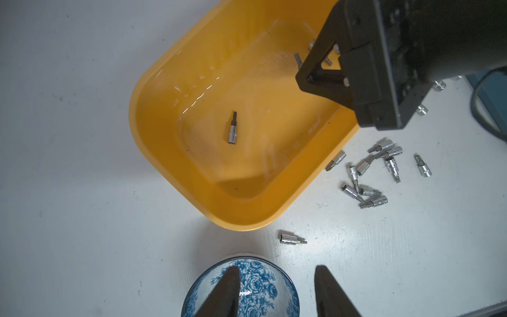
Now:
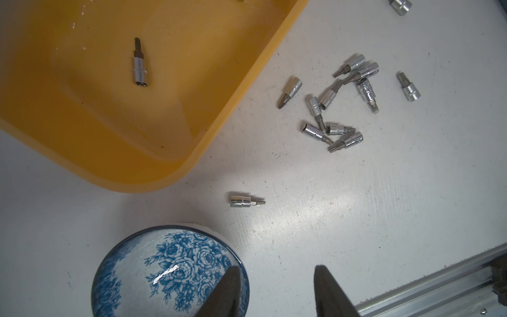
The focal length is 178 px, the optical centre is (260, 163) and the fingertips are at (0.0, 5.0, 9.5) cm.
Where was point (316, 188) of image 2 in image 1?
[347, 235]
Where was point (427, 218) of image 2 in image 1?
[433, 272]
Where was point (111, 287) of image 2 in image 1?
[193, 300]
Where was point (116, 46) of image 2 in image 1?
[218, 115]
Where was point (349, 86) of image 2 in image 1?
[379, 160]
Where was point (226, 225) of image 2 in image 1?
[272, 257]
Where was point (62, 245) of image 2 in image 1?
[141, 257]
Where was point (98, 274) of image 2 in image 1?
[191, 289]
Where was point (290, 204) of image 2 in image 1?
[325, 246]
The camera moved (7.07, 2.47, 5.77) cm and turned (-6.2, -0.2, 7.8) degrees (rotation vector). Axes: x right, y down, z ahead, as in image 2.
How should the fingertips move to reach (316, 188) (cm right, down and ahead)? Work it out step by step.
Same point in image 1: (347, 235)
Lens distortion: small
With the camera's turn undone = (347, 235) rotated by (6.2, 0.2, -7.8) degrees = (352, 202)
Disparity in x = 352 - 316 = 36 px
Pixels from centre = 352 - 260 = 92 px
Depth = (focal length * move right - pixels from centre * move ahead) / disparity = (178 * 7.07 - 92 * 5.77) / 36 = (1258.46 - 530.84) / 36 = 727.62 / 36 = 20.2 cm
Right of the camera ~ 6.3 cm
Down from the camera ~ 2.6 cm
Offset = (right, down, depth) - fingertips = (6.3, 2.6, 20.2) - (0.0, 5.0, 9.5) = (6.3, -2.4, 10.7) cm
Is that point where the fingertips would close? no
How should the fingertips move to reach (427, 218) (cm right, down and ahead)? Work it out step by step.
Same point in image 1: (433, 272)
Lens distortion: small
With the camera's turn undone = (433, 272) rotated by (6.2, 0.2, -7.8) degrees = (437, 225)
Disparity in x = 437 - 427 = 10 px
Pixels from centre = 437 - 260 = 177 px
Depth = (focal length * move right - pixels from centre * move ahead) / disparity = (178 * 7.07 - 177 * 5.77) / 10 = (1258.46 - 1021.29) / 10 = 237.17 / 10 = 23.7 cm
Right of the camera ~ 22.2 cm
Down from the camera ~ 6.8 cm
Offset = (right, down, depth) - fingertips = (22.2, 6.8, 23.7) - (0.0, 5.0, 9.5) = (22.2, 1.8, 14.2) cm
Is that point where the fingertips would close? no
